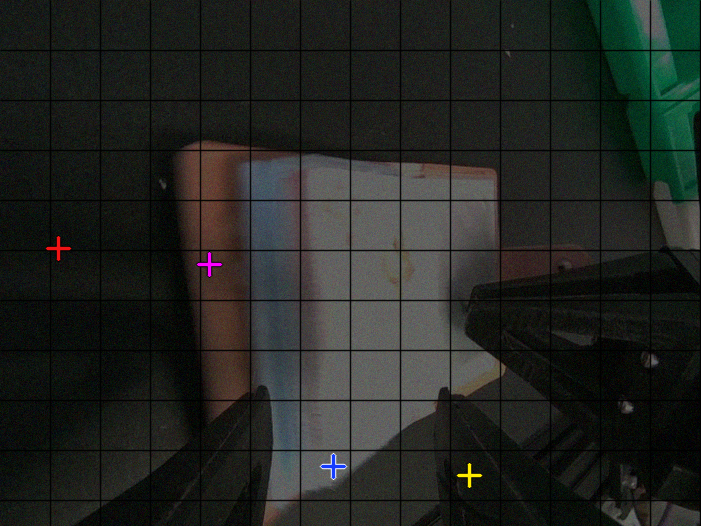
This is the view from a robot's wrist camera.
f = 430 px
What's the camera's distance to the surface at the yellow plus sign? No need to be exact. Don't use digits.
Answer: seventy-seven millimetres
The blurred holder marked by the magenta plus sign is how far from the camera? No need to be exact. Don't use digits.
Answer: one hundred twelve millimetres
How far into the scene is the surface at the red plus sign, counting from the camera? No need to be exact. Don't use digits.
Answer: ninety-five millimetres
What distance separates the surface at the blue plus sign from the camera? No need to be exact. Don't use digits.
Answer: one hundred twenty-nine millimetres
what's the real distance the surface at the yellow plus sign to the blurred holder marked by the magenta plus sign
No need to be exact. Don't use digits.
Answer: seventy-eight millimetres
